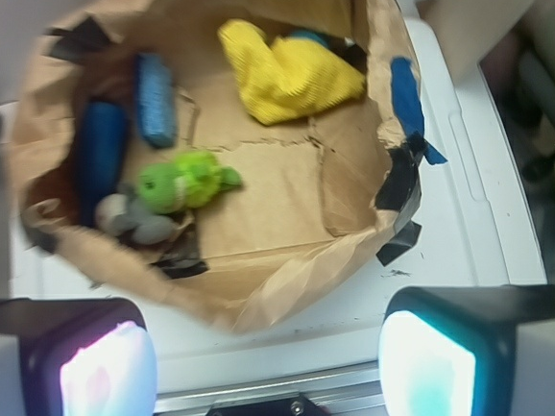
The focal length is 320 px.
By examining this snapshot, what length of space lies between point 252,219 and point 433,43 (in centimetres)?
23.9

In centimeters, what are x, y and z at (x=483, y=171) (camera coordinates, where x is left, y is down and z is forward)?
(-17.8, -3.1, 27.6)

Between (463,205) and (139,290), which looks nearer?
(139,290)

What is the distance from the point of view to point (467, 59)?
0.266 meters

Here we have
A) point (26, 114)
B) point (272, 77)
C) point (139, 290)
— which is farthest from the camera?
point (272, 77)

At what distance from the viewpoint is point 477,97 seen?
289mm

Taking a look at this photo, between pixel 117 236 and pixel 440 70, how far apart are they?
0.311m

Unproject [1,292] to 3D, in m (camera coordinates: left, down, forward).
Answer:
(0.292, 0.090, 0.296)

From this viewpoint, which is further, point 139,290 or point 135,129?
point 135,129

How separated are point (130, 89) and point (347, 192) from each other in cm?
21.1

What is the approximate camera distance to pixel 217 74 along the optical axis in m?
0.282

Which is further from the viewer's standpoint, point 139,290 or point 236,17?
point 236,17

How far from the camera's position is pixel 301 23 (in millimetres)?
245

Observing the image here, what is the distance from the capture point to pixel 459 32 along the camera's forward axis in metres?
0.266

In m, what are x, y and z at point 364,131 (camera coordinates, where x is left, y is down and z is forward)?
(-0.075, -0.066, 0.277)

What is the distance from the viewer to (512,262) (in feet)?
0.854

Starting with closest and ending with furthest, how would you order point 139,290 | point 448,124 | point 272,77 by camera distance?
point 139,290, point 272,77, point 448,124

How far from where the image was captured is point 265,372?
23.7 cm

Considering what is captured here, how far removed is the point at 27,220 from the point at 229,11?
0.217 metres

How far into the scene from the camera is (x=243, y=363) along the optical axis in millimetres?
238

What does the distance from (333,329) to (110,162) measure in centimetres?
22.0

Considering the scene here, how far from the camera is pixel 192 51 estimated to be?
0.891 feet

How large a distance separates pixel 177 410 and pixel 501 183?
0.324 meters
